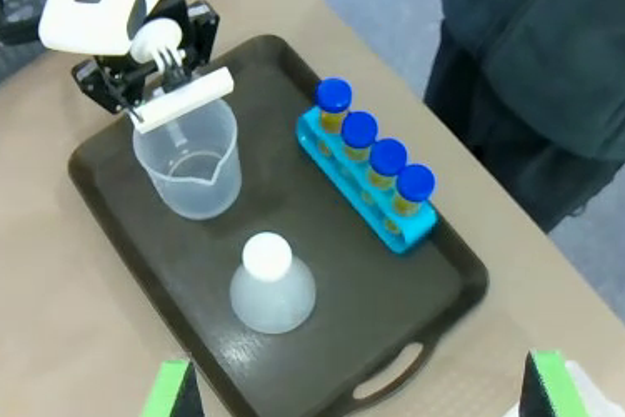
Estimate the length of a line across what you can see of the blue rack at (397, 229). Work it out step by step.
Real span ≈ 17.6 cm
Edges: (300, 116), (421, 237)
Span in the image = √((421 − 300)² + (237 − 116)²) = 171 px
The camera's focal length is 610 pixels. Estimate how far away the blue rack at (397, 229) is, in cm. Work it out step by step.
Distance = focal length × real span ÷ span in the image = 610 × 17.6 ÷ 171 = 62.8 cm
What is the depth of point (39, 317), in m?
0.565
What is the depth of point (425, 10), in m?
1.899
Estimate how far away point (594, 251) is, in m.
1.649
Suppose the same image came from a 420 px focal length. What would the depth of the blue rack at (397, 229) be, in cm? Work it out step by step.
Distance = focal length × real span ÷ span in the image = 420 × 17.6 ÷ 171 = 43.2 cm
